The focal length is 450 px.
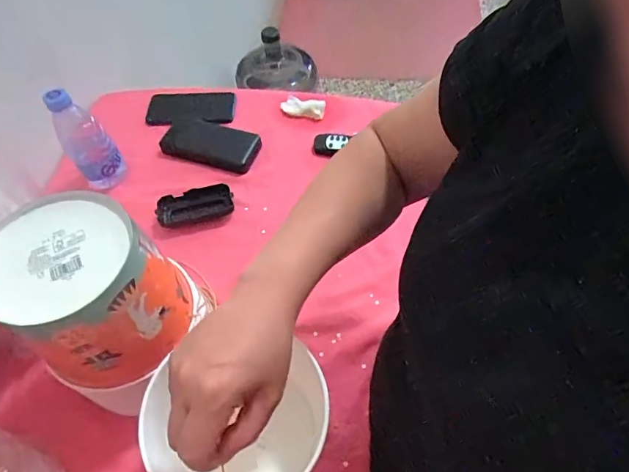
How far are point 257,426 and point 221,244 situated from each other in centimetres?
38.7

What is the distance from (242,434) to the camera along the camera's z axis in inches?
11.33

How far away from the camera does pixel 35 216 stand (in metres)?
0.410

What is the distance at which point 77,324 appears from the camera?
35.8 cm

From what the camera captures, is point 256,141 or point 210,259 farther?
point 256,141

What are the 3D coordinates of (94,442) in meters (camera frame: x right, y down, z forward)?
(-0.250, 0.234, 0.512)

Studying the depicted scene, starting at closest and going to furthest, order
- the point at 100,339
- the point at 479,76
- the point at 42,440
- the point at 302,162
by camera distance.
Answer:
the point at 479,76
the point at 100,339
the point at 42,440
the point at 302,162

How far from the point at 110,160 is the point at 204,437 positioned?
1.724ft

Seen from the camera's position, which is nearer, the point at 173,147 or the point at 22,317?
the point at 22,317

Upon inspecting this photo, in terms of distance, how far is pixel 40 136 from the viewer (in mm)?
613

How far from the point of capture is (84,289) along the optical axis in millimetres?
364

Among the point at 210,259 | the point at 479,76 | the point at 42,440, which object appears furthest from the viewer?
the point at 210,259

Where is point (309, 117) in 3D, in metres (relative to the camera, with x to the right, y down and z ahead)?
(-0.009, -0.201, 0.764)

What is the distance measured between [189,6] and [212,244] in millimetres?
479

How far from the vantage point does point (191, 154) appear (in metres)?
0.766

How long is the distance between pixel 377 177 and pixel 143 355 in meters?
0.279

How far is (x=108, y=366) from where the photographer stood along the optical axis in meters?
0.416

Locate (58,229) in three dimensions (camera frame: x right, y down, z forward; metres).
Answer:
(-0.228, -0.006, 0.401)

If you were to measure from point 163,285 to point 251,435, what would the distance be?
0.190 metres

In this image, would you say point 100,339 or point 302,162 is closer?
point 100,339

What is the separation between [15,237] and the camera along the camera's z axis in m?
0.398

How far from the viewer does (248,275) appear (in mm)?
326

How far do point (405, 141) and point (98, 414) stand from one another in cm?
46.3
